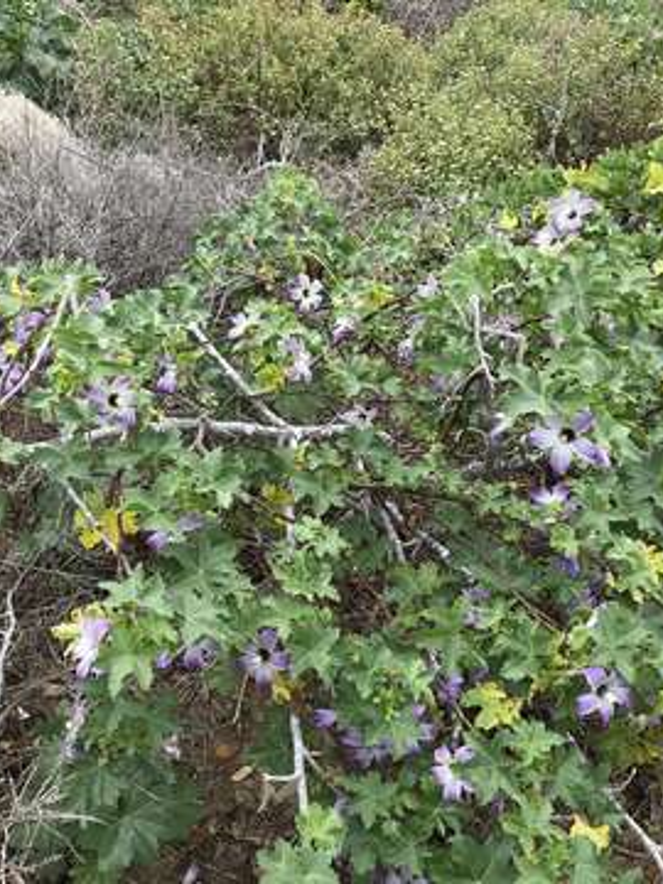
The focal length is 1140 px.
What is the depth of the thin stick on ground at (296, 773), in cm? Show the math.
Endpoints: (296, 713), (297, 811)
Real size ≈ 14.6 cm
Size in the image = √((297 − 296)² + (811 − 713)²) = 98 px
Distance = focal length × real size / size in the image = 1140 × 14.6 / 98 = 169.8 cm
